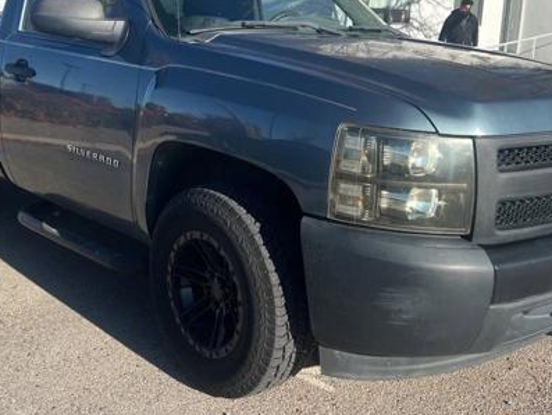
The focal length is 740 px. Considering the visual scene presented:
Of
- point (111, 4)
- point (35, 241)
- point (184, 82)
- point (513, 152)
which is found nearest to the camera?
point (513, 152)

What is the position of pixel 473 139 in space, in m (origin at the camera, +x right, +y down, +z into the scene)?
(0.63, -0.22, 2.41)

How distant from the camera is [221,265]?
2.96 metres

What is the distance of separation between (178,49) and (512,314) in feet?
5.48

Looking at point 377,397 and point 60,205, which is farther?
point 60,205

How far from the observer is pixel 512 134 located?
249 centimetres

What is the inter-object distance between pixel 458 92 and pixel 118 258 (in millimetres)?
1784

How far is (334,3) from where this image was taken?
162 inches

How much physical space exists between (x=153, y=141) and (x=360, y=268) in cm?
114

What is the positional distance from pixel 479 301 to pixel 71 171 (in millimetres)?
2144

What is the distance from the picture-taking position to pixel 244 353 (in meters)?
2.88

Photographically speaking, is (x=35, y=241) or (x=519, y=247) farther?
(x=35, y=241)

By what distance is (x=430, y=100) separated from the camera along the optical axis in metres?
2.45

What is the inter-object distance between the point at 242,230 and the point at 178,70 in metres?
0.75

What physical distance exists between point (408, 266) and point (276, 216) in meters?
0.63

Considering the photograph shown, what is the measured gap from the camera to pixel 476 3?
16704mm

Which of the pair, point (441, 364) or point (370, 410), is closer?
point (441, 364)

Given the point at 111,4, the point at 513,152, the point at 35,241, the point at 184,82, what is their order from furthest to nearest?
the point at 35,241 > the point at 111,4 > the point at 184,82 > the point at 513,152

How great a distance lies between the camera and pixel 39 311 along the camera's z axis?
3.98 m

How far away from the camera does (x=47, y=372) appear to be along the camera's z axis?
334cm

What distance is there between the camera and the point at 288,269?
2.76m

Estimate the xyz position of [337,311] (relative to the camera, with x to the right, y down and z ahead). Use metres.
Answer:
(0.21, 0.35, 2.53)

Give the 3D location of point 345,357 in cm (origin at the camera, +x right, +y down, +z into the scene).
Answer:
(25, 53, 266)
